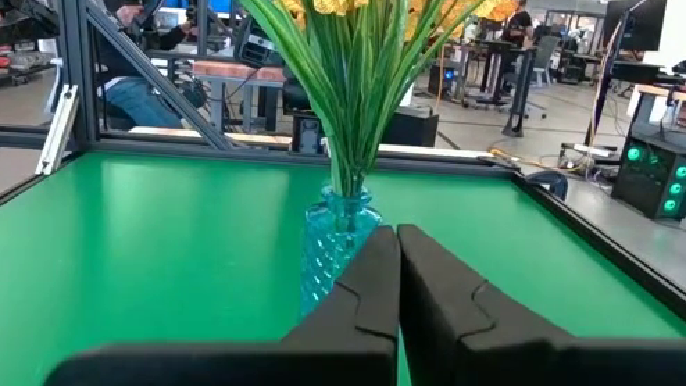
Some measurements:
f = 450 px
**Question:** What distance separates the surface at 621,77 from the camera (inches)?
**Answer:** 105.6

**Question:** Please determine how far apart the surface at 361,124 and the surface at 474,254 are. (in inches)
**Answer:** 13.5

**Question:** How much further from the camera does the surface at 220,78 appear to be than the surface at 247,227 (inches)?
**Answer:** 59.5

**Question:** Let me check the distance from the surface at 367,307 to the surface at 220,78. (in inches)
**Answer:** 83.7

